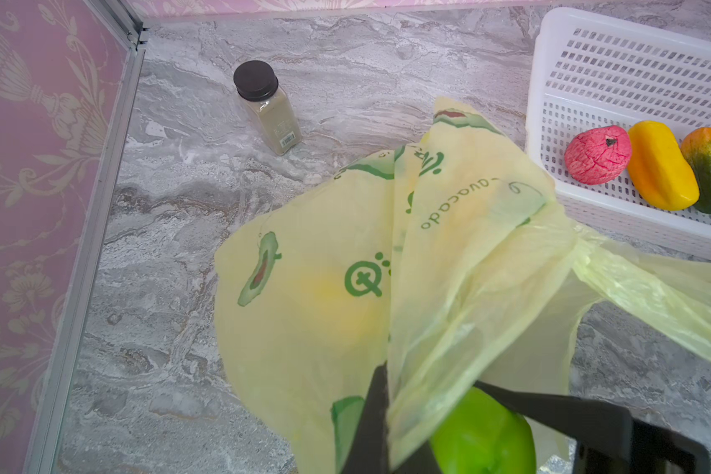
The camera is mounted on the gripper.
- Which direction, right or left, gets the small bottle over to the yellow pepper?
A: right B: left
- A
- As seen in the frame, should the small bottle be carried up or down to reach the yellow pepper?
A: up B: down
- B
- Is the small bottle too big across to fit between gripper fingers set to 0.07 meters?
A: Yes B: No
- B
